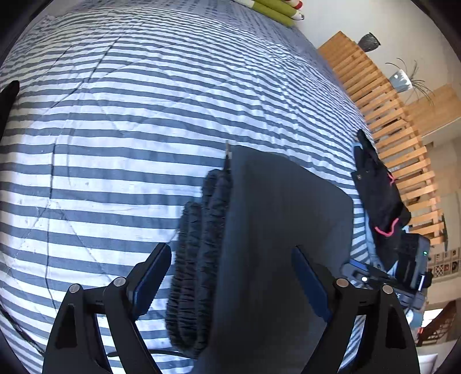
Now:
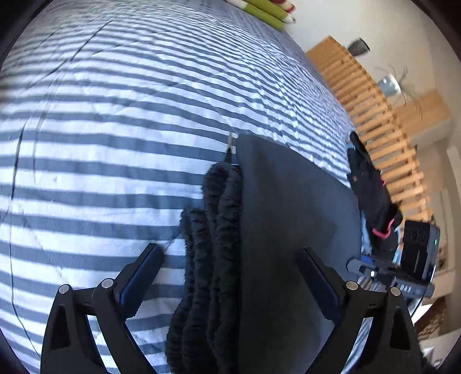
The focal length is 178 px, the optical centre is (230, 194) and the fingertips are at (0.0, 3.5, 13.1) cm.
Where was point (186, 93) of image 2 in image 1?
[190, 107]
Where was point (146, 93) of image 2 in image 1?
[156, 110]
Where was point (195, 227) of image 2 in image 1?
[191, 219]
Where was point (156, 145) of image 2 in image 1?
[166, 155]
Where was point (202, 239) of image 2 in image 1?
[195, 229]
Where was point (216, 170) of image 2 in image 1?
[211, 175]
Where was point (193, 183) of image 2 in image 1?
[195, 184]
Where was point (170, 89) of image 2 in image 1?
[177, 104]
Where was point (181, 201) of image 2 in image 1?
[185, 199]
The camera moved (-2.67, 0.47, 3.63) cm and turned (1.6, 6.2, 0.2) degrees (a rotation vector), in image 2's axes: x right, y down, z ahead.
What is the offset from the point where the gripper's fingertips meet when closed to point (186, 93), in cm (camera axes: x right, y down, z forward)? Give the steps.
Same point in image 1: (190, 107)
Lens distortion: too large to triangulate
Depth by eye ≈ 17.7 cm
Right of the camera ≈ -5.1 cm
Down from the camera ≈ -11.7 cm
From the fingertips = (right, down, depth) - fingertips = (-5.1, -11.7, 17.7) - (0.0, 3.5, 13.1) = (-5.1, -15.2, 4.6) cm
Between the fingers? no
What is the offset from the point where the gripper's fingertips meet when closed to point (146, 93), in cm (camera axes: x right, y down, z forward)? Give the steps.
Same point in image 1: (156, 110)
Lens distortion: too large to triangulate
Depth by eye ≈ 14.8 cm
Right of the camera ≈ -8.8 cm
Down from the camera ≈ -10.6 cm
From the fingertips = (right, down, depth) - fingertips = (-8.8, -10.6, 14.8) - (0.0, 3.5, 13.1) = (-8.8, -14.1, 1.7) cm
Between the fingers? no
